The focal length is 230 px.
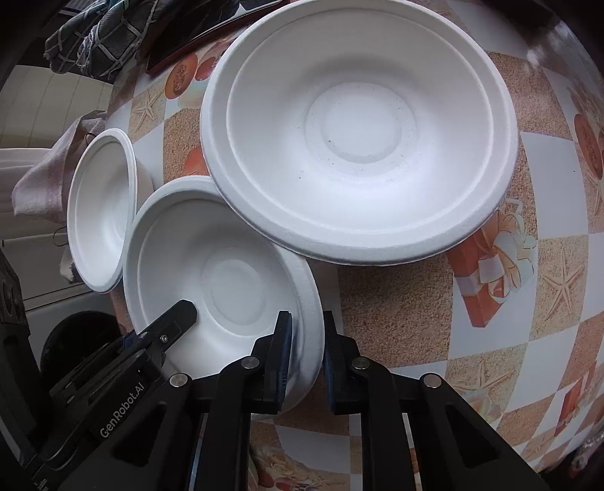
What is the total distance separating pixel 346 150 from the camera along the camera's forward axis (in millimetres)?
124

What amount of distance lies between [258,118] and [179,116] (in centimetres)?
10.6

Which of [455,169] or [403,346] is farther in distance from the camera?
[403,346]

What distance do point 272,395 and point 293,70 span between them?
165 millimetres

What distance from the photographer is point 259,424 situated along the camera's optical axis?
181 mm

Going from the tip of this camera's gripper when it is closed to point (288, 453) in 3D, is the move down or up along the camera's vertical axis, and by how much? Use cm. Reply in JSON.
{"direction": "down", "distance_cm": 16.6}

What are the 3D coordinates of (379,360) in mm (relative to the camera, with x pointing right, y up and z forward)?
(51, -68, 138)

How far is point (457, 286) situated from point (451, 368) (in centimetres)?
6.1

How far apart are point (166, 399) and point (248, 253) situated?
9.9cm

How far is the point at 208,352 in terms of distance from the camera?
5.76 inches

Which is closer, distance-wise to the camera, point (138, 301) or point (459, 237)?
point (459, 237)

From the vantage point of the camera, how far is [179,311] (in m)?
0.150

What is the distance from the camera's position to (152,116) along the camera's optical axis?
167mm

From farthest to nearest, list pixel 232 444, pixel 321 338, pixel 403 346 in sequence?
1. pixel 403 346
2. pixel 321 338
3. pixel 232 444

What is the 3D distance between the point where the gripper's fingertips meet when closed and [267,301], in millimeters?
29

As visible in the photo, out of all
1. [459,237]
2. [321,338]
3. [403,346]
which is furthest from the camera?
[403,346]

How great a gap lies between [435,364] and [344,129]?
162 millimetres

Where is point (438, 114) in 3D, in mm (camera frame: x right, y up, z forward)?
(78, 82, 98)

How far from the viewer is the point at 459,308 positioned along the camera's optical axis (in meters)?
0.119

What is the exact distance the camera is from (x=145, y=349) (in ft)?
0.349

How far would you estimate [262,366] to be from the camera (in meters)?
0.078

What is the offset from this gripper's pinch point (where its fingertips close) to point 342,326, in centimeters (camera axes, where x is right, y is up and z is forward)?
(2.5, -0.7, 1.3)

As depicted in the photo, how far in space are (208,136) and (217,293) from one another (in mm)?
106

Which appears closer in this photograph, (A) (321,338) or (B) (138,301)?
(A) (321,338)

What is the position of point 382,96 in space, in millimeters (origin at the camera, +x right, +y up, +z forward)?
(49, 99, 112)

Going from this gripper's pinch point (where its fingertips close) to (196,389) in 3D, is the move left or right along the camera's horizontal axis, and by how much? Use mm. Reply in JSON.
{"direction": "left", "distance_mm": 39}

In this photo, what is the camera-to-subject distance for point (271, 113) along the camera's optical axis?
0.386ft
